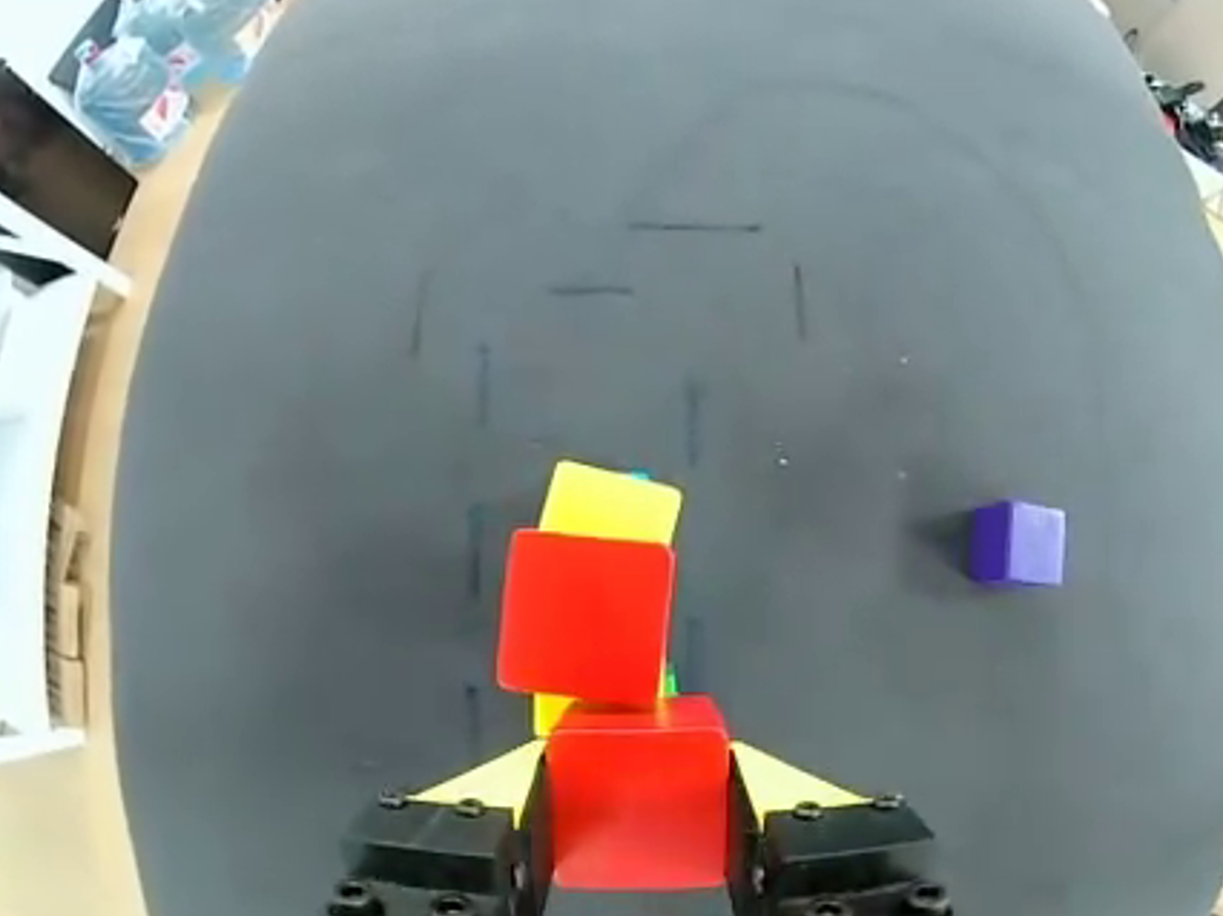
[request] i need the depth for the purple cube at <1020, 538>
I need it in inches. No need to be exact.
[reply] 8 inches.
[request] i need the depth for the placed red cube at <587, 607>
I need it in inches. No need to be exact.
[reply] 4 inches.
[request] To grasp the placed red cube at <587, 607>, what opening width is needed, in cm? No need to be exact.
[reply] 3 centimetres.
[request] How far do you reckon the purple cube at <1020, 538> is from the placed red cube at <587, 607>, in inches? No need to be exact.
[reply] 7 inches.
